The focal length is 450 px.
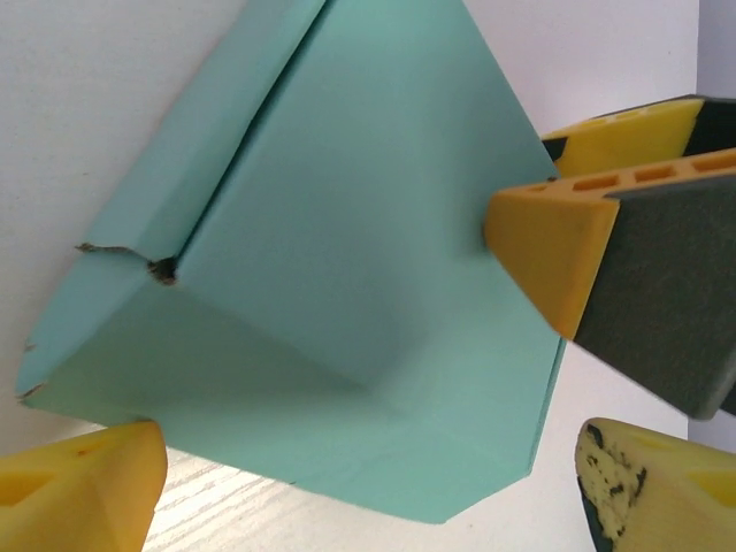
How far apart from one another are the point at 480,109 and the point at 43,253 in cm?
11.9

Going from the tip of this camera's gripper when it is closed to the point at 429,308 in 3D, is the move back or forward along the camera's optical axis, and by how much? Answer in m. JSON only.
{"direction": "forward", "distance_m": 0.033}

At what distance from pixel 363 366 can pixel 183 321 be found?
48 millimetres

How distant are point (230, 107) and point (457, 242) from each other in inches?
2.91

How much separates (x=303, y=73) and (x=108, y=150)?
48 mm

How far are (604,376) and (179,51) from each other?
33.1 cm

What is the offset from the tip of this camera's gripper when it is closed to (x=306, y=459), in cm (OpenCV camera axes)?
(-1.8, 1.6, 3.0)

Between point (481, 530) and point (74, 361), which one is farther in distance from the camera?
point (481, 530)

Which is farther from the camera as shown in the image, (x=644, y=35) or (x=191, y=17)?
(x=644, y=35)

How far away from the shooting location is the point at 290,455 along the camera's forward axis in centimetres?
11.9

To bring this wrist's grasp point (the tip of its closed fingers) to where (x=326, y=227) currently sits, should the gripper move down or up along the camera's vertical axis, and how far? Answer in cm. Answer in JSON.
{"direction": "up", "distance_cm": 4.6}

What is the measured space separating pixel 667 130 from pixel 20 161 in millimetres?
195

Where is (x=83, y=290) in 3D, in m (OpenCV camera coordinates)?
(-0.055, 0.003, 0.087)

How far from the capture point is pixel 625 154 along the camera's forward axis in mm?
164

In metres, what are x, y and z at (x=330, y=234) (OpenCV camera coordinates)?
(-0.008, -0.010, 0.104)

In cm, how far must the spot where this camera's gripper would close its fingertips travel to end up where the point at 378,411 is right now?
2.9

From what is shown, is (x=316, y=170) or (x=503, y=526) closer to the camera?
(x=316, y=170)

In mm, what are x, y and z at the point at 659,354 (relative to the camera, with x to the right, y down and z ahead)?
(69, 18, 104)

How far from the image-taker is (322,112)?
0.101 metres

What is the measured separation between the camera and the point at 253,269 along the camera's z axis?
0.285 feet

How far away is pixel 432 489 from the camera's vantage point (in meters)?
0.157

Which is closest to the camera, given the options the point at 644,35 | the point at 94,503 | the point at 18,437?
the point at 94,503

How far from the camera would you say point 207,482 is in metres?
0.122

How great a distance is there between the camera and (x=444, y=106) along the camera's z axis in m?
0.126

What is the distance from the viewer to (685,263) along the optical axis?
0.321 feet

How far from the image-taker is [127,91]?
103 millimetres

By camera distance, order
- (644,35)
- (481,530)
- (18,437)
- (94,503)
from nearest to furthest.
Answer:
(94,503) → (18,437) → (481,530) → (644,35)
